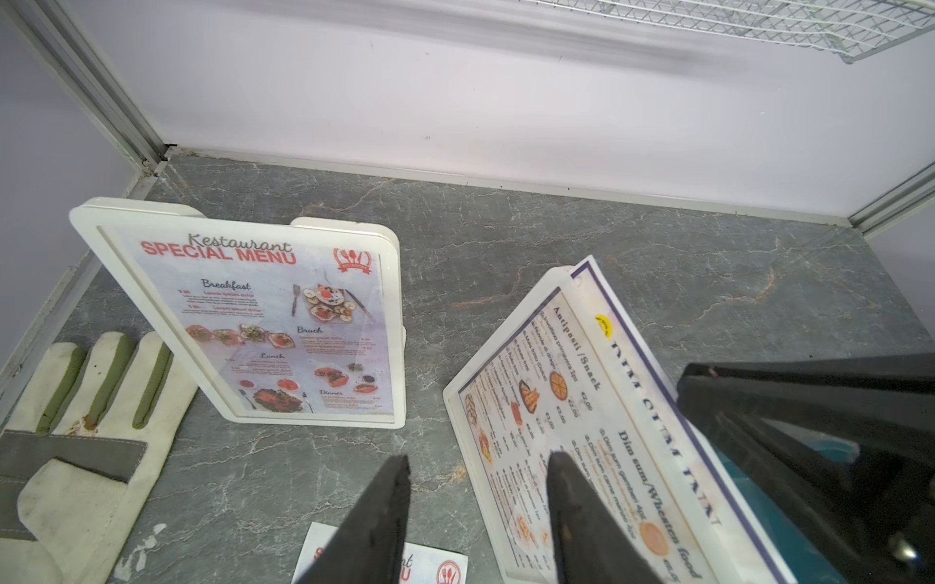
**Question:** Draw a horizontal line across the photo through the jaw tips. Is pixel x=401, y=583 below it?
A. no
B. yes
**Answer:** B

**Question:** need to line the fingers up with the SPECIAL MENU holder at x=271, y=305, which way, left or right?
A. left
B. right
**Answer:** A

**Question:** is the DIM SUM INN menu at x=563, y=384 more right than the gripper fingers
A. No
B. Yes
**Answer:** B

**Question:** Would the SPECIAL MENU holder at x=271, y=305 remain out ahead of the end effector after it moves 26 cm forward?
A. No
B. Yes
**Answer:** A

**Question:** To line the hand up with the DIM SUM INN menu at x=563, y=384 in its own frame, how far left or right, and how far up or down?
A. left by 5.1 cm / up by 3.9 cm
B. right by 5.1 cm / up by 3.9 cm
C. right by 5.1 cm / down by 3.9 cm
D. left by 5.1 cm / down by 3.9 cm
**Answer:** C

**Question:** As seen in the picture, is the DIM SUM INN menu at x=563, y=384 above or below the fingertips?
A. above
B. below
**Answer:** A

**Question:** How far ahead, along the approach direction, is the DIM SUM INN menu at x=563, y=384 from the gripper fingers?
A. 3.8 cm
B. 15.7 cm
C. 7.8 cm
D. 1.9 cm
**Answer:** C

